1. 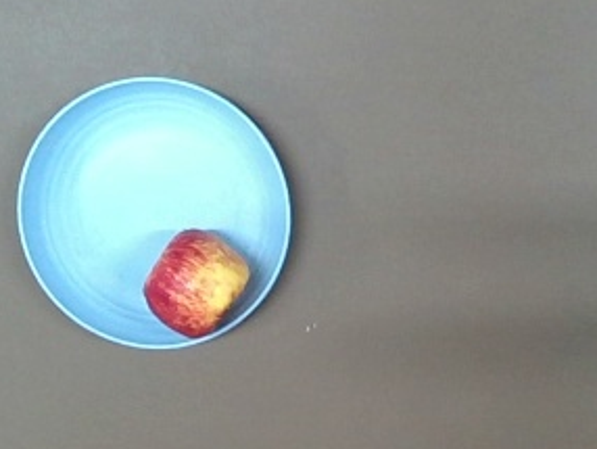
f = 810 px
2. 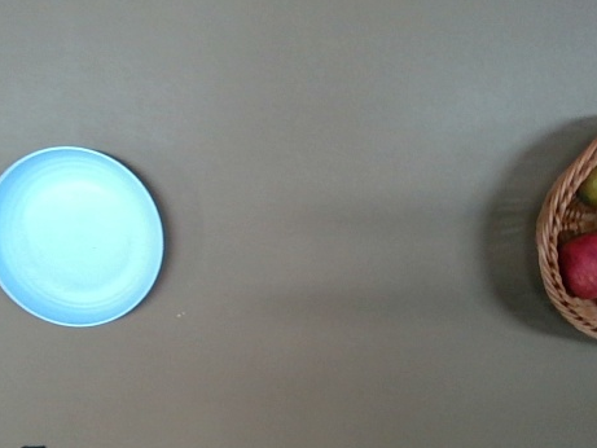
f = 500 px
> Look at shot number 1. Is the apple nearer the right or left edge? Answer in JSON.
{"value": "left"}
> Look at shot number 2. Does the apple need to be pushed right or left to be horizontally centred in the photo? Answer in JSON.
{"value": "left"}
